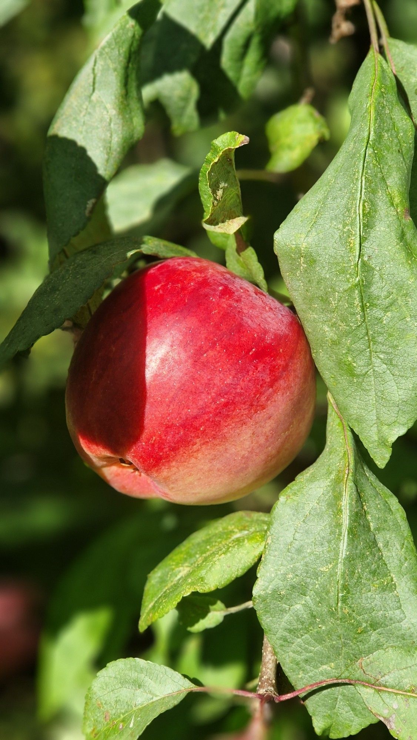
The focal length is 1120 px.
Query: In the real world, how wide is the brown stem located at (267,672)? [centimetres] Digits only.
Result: 0.4
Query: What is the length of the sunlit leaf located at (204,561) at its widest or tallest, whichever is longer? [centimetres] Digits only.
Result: 4.6
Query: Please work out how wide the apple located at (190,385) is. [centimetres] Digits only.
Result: 7.0
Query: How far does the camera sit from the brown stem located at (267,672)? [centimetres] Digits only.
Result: 31.7
